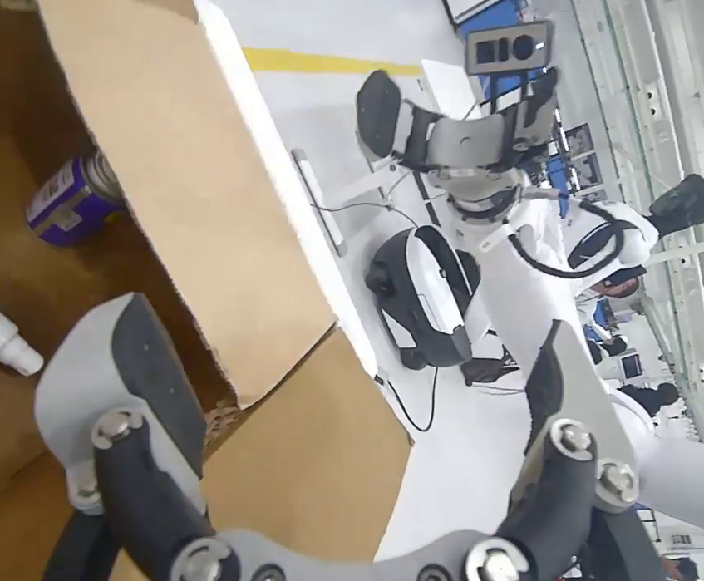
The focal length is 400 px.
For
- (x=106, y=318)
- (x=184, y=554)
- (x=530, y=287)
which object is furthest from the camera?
(x=530, y=287)

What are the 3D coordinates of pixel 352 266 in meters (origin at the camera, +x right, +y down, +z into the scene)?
(0.007, -0.116, 1.924)

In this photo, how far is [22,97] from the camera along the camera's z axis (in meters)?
0.25

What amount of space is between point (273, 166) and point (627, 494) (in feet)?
1.91

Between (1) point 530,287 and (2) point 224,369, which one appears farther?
(1) point 530,287

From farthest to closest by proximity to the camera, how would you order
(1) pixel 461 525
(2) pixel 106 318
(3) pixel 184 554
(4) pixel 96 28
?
1. (1) pixel 461 525
2. (4) pixel 96 28
3. (2) pixel 106 318
4. (3) pixel 184 554

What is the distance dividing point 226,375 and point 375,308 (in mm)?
1798

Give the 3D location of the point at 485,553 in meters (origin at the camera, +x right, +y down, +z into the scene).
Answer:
(0.020, 0.039, 0.057)

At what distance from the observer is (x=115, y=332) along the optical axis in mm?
90

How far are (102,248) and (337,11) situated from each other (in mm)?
2817

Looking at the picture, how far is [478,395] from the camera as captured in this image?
2909 millimetres

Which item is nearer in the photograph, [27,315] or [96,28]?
[96,28]

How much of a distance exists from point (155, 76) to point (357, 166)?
2098 mm

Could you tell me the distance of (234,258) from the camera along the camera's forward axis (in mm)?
232

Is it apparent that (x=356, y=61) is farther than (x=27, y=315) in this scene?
Yes

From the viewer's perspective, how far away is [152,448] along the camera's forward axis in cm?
7.7

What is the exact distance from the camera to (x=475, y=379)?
278.6 cm

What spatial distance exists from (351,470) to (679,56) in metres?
7.02

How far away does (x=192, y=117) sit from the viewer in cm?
23.3

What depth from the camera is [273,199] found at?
0.918 ft

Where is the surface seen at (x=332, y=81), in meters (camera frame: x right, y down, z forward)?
(-0.112, -1.174, 2.251)

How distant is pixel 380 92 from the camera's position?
28.2cm

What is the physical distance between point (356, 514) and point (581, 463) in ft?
0.67
